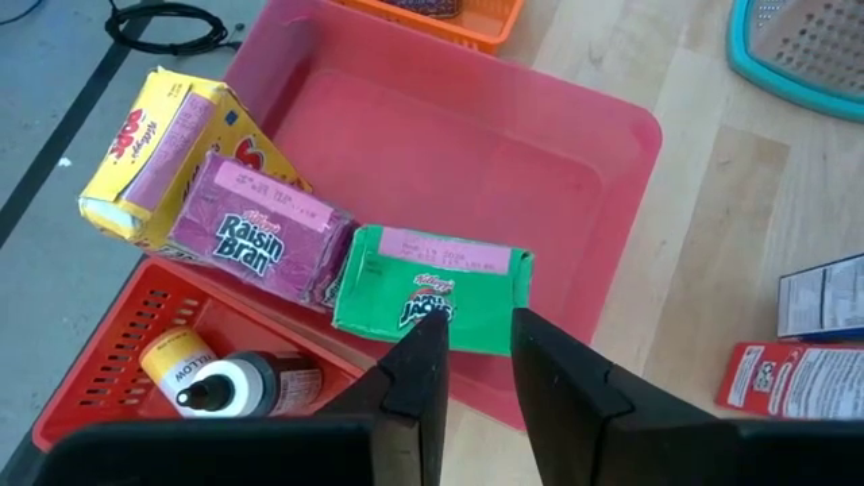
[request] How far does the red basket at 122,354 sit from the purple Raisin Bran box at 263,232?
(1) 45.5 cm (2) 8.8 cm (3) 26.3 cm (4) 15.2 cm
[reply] (4)
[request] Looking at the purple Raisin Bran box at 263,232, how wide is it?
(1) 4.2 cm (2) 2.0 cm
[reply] (1)
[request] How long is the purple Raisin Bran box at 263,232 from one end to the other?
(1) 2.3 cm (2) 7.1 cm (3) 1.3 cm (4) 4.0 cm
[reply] (2)
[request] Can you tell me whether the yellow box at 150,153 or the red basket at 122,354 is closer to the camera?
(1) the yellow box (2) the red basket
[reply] (1)
